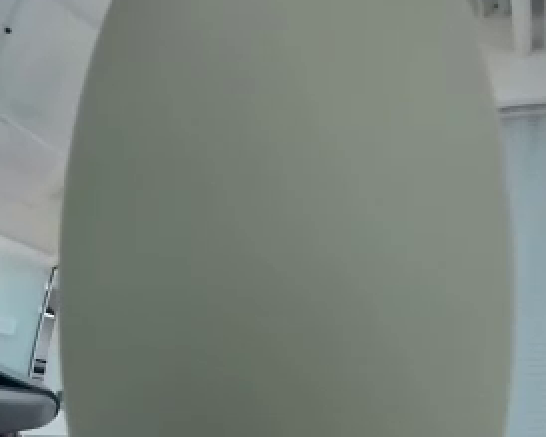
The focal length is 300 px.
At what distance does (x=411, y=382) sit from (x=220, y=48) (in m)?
0.07

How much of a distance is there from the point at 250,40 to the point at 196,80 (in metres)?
0.01

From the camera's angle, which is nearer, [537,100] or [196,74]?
[196,74]

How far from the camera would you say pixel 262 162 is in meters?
0.06

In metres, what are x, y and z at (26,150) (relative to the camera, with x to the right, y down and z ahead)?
(-2.517, -0.861, 2.786)

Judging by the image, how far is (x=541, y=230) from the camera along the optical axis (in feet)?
2.69

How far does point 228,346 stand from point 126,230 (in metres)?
0.03

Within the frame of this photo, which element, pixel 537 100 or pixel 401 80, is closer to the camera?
pixel 401 80

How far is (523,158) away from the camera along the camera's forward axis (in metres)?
0.99

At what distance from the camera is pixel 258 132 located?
57mm

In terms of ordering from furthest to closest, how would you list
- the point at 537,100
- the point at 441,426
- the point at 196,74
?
the point at 537,100 > the point at 196,74 > the point at 441,426

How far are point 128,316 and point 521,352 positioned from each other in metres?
1.03

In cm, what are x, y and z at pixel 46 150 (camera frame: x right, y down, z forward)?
(-232.2, -83.8, 287.4)

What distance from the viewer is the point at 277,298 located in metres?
0.05

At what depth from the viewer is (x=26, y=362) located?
2.75 metres

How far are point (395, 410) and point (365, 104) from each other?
2.21 inches

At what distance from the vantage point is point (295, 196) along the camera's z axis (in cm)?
5.3

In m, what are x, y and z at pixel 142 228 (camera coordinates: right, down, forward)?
(-0.023, 0.001, 0.053)

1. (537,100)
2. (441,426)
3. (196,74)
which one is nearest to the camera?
(441,426)

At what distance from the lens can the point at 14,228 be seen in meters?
3.12

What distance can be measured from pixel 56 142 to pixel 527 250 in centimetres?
369.0

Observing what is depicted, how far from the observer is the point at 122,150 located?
0.190 feet
